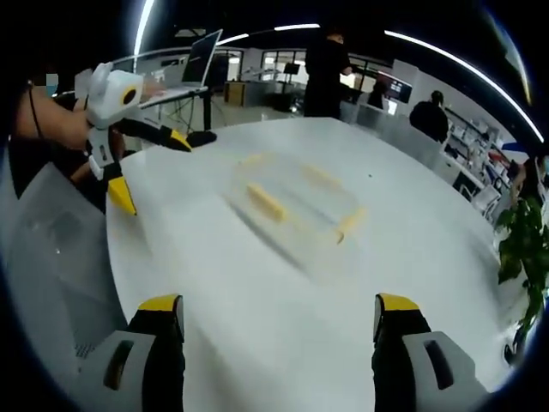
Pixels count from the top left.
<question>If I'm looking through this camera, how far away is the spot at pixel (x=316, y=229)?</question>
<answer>27.8 cm</answer>
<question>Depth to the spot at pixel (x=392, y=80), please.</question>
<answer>191.1 cm</answer>
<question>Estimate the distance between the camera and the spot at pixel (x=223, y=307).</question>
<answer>17.3 cm</answer>
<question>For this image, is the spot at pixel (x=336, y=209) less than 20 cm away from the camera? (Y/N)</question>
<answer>N</answer>
